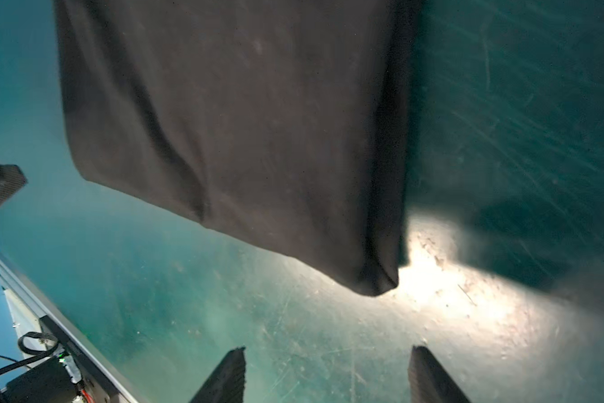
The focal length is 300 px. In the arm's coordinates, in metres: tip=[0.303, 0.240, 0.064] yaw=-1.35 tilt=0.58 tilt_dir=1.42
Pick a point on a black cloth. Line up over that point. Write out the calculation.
Black cloth: at (235, 54)
Where the gripper would land: (374, 295)
Gap right in the image: about -0.054 m
Gap up in the image: about 0.093 m
Image right, in the arm's axes = (cos(yaw), sin(yaw)) = (cos(-1.35), sin(-1.35)) = (0.219, -0.976)
Image up, in the arm's axes = (-sin(yaw), cos(yaw)) = (0.976, 0.219)
Move = gap right * image right + gap up * image up = -0.054 * (0.219, -0.976) + 0.093 * (0.976, 0.219) = (0.079, 0.073) m
New position = tip + move = (0.303, 0.240) + (0.079, 0.073) = (0.382, 0.313) m
Length of the move = sqrt(0.079^2 + 0.073^2) = 0.108 m
Lined up already (within 0.02 m)? 0.108 >= 0.02, so no
